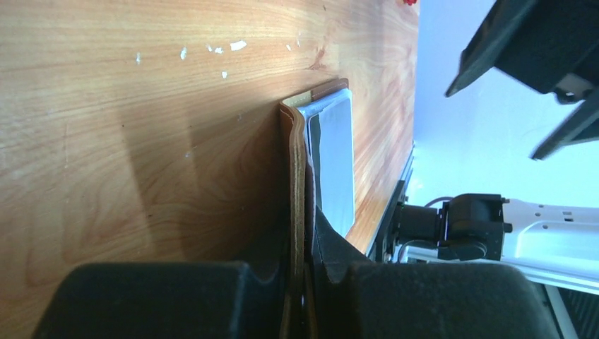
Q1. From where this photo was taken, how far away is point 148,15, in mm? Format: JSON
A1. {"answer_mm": 75}

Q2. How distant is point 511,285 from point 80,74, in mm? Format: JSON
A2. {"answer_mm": 82}

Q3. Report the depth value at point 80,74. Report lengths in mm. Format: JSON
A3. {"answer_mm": 63}

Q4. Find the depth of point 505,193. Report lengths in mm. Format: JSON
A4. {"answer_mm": 692}

